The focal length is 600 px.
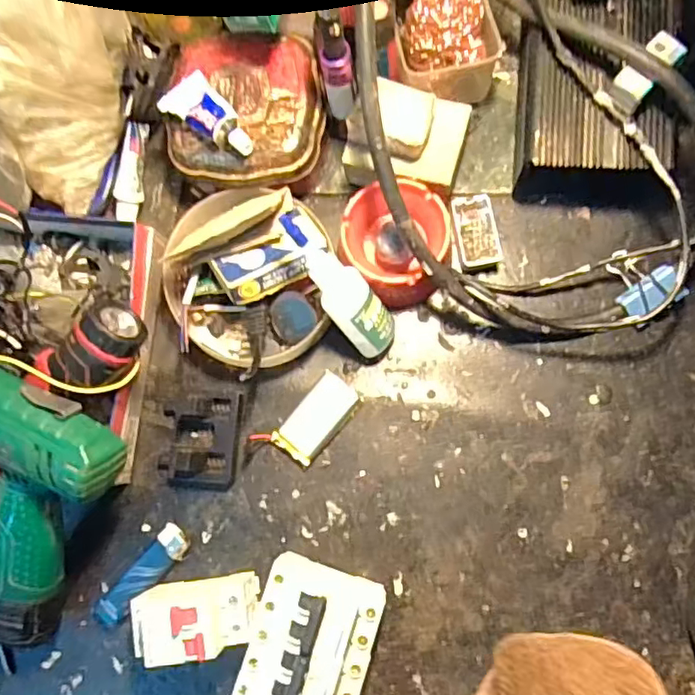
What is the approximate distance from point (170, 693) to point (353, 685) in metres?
0.146

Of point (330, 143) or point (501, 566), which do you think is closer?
point (501, 566)

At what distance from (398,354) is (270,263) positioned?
119 millimetres

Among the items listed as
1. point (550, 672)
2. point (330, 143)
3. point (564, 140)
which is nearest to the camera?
point (550, 672)

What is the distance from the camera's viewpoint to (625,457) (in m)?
0.433

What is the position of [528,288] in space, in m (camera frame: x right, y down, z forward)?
(0.136, -0.044, 0.451)

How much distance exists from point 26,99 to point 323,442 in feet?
1.015

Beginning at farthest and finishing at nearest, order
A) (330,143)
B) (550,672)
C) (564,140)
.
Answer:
(330,143)
(564,140)
(550,672)

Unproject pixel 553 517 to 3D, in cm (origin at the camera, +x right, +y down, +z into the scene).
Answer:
(14.8, 12.2, 43.1)

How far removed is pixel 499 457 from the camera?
443 millimetres

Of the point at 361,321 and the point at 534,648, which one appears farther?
the point at 361,321

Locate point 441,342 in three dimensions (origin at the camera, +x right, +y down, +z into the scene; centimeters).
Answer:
(7.2, -0.4, 46.1)

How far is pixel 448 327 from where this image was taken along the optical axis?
0.463 metres

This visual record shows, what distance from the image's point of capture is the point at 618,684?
22.2 cm

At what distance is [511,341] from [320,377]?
148mm

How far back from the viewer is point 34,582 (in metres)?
0.393

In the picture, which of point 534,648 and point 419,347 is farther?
point 419,347

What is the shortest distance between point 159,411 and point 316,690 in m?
0.227

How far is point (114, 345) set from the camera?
15.13 inches

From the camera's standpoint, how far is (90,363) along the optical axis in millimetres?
386

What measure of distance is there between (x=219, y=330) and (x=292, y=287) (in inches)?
2.71

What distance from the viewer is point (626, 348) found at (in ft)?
1.475

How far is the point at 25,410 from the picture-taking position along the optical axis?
364 millimetres
